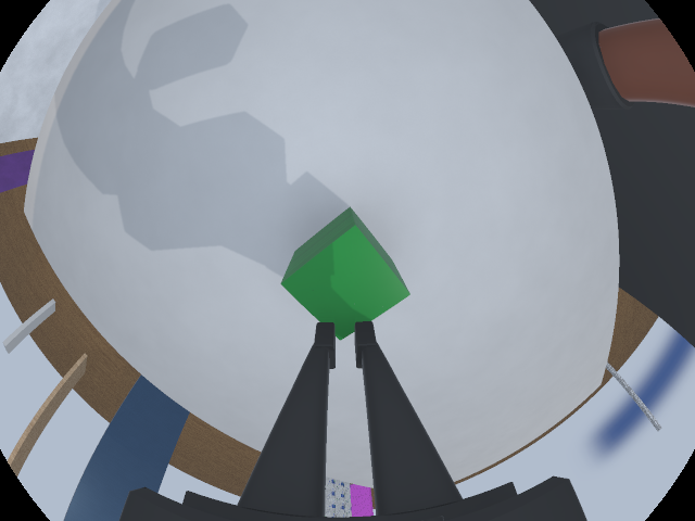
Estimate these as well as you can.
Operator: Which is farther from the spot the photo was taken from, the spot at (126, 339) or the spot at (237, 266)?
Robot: the spot at (126, 339)
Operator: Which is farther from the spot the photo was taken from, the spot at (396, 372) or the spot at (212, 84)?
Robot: the spot at (396, 372)
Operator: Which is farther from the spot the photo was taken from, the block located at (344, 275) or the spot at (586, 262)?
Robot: the spot at (586, 262)
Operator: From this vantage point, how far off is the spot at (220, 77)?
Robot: ~10.3 cm
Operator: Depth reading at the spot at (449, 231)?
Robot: ~14.6 cm
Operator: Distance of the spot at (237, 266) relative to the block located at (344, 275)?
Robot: ~8.2 cm
